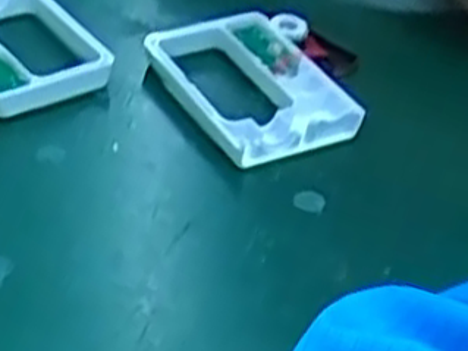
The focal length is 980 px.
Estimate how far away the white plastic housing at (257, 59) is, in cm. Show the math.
Edges: (144, 41), (362, 122)
Actual span ~ 11.1 cm
Span in the image = sqrt((362 - 144)**2 + (122 - 41)**2) = 233 px
Depth = focal length * actual span / span in the image = 980 * 11.1 / 233 = 46.7 cm
